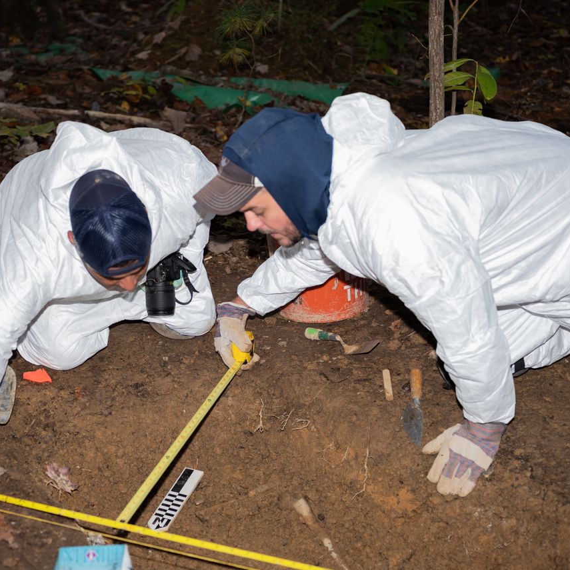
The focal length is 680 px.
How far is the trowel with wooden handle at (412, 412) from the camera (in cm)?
319.7
